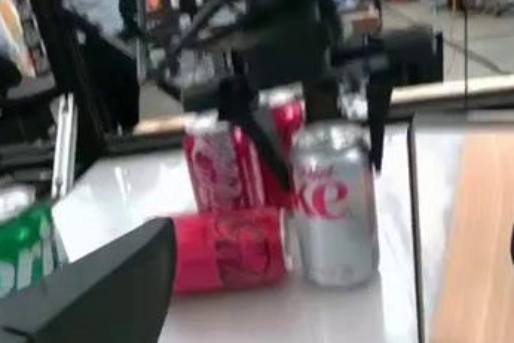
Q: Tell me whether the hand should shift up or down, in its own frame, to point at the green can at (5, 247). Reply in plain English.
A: For pointing at the green can at (5, 247), the required vertical shift in the gripper's frame is down.
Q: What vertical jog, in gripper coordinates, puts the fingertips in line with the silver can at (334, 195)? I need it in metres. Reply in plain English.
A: The TCP, moving up or down in the end effector's frame to center on the silver can at (334, 195), needs to go 0.090 m down.
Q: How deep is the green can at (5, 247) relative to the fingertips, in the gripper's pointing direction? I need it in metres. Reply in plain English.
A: The fingertips would come level with the green can at (5, 247) after a forward move of 0.174 m.
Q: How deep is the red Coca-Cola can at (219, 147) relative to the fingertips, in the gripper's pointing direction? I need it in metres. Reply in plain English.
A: The fingertips would come level with the red Coca-Cola can at (219, 147) after a forward move of 0.299 m.
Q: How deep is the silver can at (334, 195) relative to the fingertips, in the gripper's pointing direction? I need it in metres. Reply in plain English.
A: The fingertips would come level with the silver can at (334, 195) after a forward move of 0.231 m.
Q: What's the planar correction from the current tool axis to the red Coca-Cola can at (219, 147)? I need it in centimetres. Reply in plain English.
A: Aligning the claw with the red Coca-Cola can at (219, 147) in the tool frame takes 7.7 cm to the left and 7.7 cm down.
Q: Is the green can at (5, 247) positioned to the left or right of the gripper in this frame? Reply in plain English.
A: In the photo, the green can at (5, 247) is found to the left of the gripper.
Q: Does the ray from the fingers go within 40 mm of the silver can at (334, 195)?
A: no
